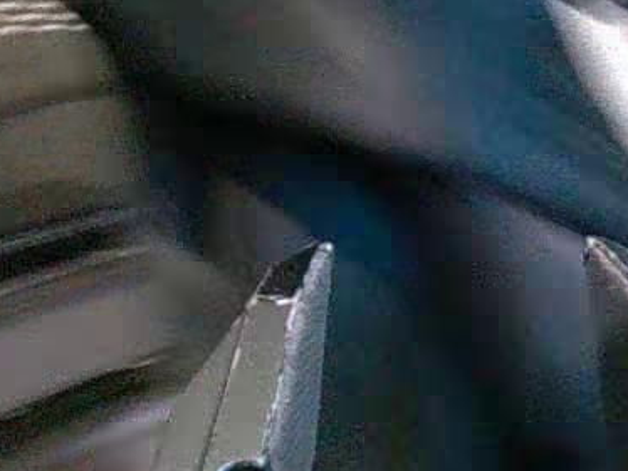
The distance between the lens and the spot at (601,279) is 98mm.
The spot at (207,401) sits 76mm from the camera.
The distance between the lens and the spot at (230,381) is 78mm.
A string stretched from the spot at (207,401) to the spot at (601,279) would measure 59mm.
